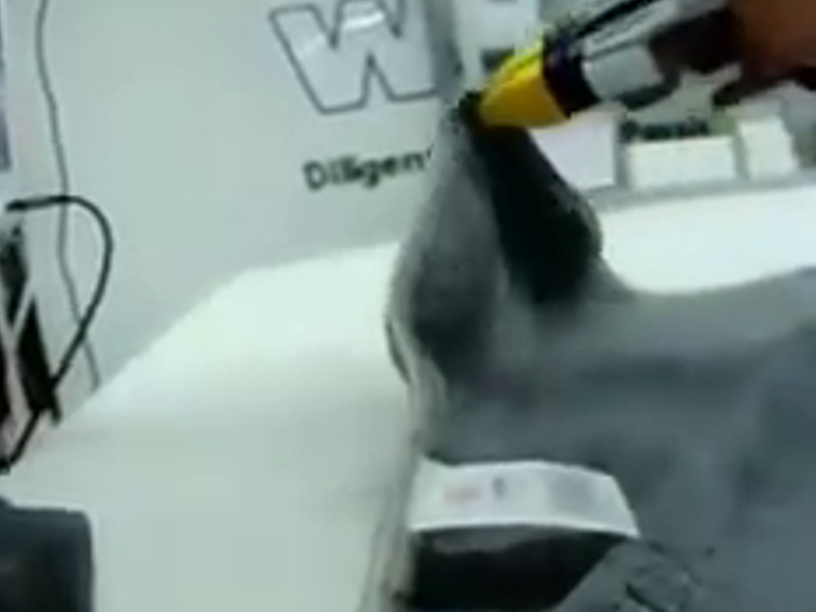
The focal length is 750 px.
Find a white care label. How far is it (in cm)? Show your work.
Location: (453, 494)
Endpoints: (411, 497), (625, 500)
Apparent size = √((625 − 411)² + (500 − 497)²) = 214 px
Actual size ≈ 5.3 cm
Distance = focal length × actual size ÷ apparent size = 750 × 5.3 ÷ 214 = 18.6 cm
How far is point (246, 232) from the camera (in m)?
2.836
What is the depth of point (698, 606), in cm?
13.7
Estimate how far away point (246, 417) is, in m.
0.361
